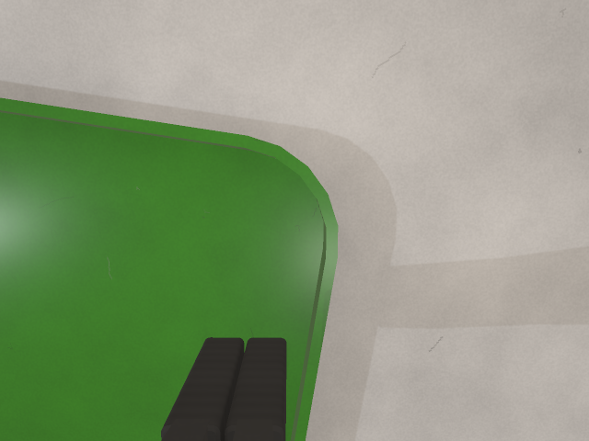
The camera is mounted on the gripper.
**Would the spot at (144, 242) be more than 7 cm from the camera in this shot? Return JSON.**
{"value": true}

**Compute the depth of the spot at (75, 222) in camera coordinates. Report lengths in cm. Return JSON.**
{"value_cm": 10.5}

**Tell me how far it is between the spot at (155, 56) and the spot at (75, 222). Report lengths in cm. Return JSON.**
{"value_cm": 5.8}

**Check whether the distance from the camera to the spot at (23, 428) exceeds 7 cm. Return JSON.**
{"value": true}

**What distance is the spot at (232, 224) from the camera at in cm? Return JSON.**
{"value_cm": 10.4}

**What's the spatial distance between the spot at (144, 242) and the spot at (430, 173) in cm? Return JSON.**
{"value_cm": 9.3}

